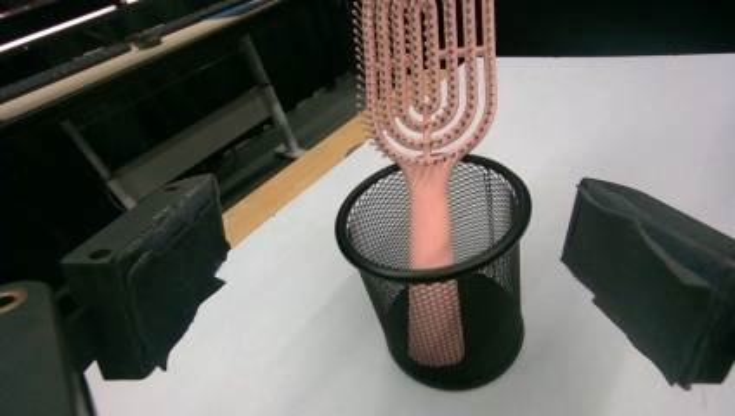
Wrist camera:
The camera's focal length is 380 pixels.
- 3D distance between the cup at [491, 328] and the surface at [163, 158] (m): 1.69
- far object the surface at [32, 181] vs the surface at [465, 397]: surface at [32, 181]
- the cup at [491, 328] camera range (m): 0.19
- distance from camera to the surface at [75, 177] (m): 1.29
